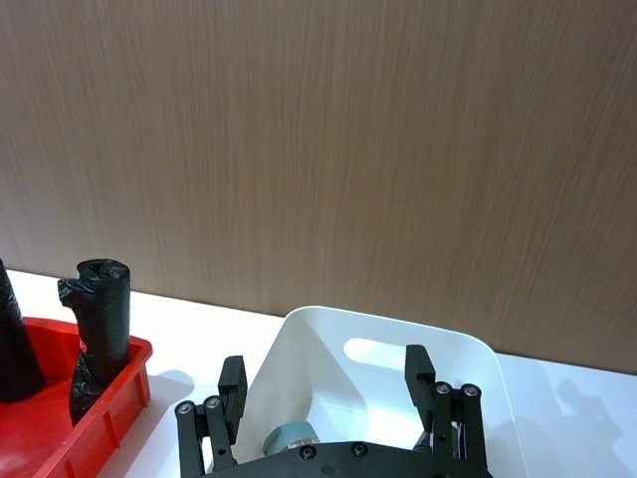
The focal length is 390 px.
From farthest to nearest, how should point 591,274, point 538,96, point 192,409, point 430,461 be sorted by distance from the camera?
point 591,274, point 538,96, point 192,409, point 430,461

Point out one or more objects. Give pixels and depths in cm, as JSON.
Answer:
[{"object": "white box", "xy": [398, 333], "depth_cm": 37.0}]

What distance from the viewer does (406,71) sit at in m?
0.38

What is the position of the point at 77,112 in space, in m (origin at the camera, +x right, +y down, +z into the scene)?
(-0.291, -0.155, 0.472)

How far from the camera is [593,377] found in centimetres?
47.4

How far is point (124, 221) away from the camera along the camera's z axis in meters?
0.53

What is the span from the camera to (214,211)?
495 millimetres

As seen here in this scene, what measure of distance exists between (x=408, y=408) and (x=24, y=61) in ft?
1.92

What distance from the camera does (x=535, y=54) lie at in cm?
34.9

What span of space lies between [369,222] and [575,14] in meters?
0.27

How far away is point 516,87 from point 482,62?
4.0 cm

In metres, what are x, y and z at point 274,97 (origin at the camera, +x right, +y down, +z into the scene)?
(-0.046, -0.152, 0.417)

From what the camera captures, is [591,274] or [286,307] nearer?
[591,274]

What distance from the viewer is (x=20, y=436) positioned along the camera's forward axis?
1.201ft

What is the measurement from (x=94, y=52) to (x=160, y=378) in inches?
14.80

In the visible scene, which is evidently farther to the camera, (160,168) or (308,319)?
(160,168)

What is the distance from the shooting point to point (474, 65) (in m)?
0.36

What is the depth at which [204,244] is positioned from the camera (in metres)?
0.52
